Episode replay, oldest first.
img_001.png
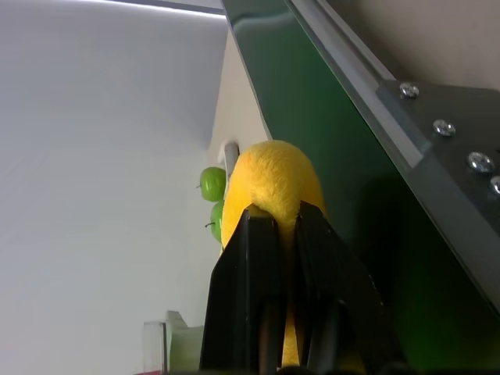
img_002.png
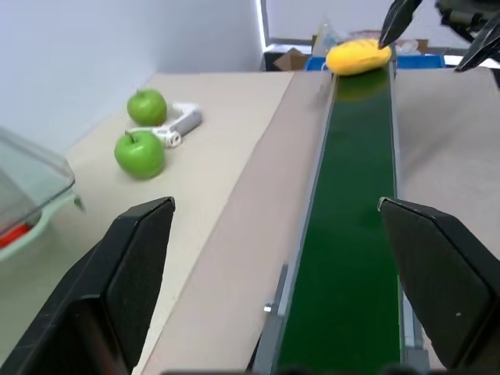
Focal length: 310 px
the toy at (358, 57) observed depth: 0.51 m.
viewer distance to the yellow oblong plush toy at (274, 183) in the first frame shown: 0.08 m.
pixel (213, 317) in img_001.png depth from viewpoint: 0.06 m.
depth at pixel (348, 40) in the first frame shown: 0.16 m.
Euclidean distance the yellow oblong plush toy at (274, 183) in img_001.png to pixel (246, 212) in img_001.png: 0.01 m.
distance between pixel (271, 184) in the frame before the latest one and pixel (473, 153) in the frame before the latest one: 0.07 m.
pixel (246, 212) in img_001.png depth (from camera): 0.08 m.
